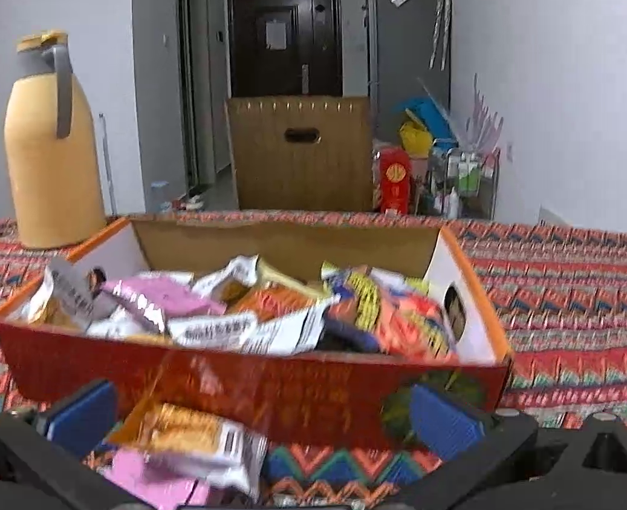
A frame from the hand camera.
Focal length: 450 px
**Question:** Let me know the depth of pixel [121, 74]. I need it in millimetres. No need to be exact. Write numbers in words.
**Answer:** two thousand four hundred fifty-seven millimetres

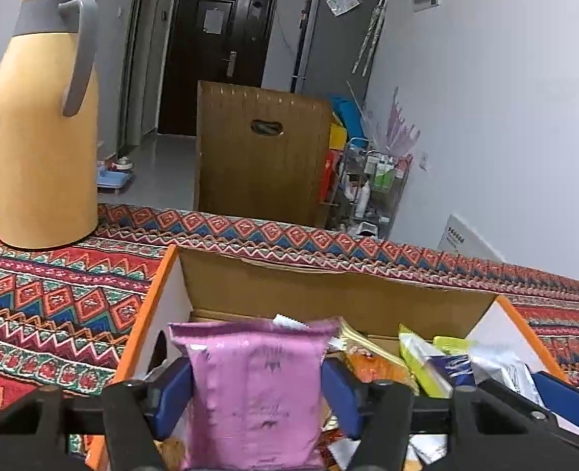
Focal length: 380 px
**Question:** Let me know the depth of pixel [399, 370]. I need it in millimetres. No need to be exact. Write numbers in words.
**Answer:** two hundred ninety-eight millimetres

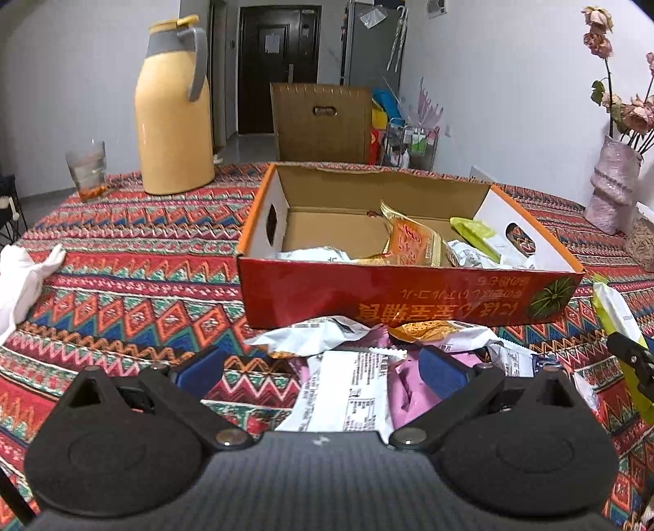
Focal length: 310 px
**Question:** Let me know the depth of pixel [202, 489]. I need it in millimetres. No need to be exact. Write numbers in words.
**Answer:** forty-one millimetres

